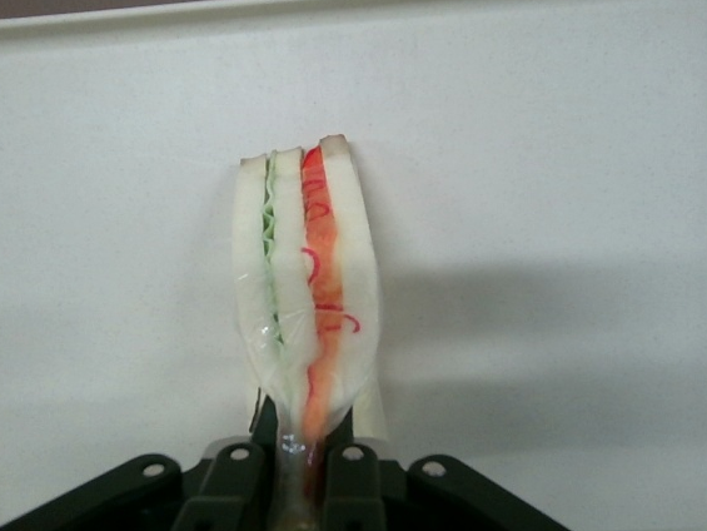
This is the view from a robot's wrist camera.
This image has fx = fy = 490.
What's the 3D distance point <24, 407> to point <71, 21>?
Roughly 178 millimeters in a straight line.

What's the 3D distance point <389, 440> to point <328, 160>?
Roughly 134 millimeters in a straight line.

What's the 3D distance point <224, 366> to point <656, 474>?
Roughly 208 millimeters in a straight line.

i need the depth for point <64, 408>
I'd estimate 228 millimeters.

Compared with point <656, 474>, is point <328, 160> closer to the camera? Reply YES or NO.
YES

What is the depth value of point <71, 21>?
The depth is 206 millimeters.

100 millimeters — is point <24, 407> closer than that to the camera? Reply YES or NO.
NO

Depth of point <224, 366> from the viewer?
224 millimeters from the camera.

